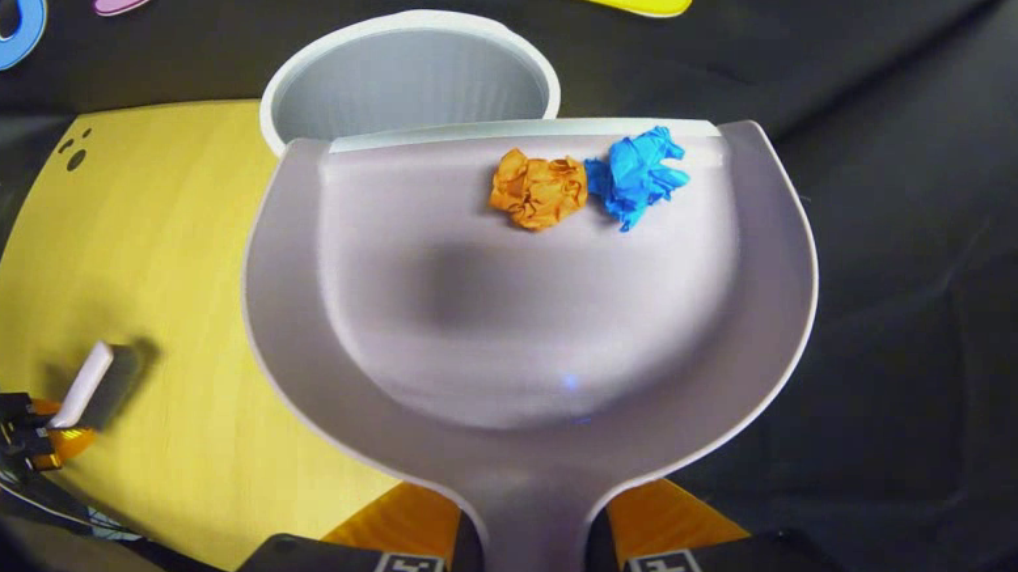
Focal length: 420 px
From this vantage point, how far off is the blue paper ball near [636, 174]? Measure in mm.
166

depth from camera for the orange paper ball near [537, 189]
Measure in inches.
6.5

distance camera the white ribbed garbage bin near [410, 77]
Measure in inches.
14.0

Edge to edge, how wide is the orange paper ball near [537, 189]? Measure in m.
0.040

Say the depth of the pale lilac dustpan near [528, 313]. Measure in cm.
16.5

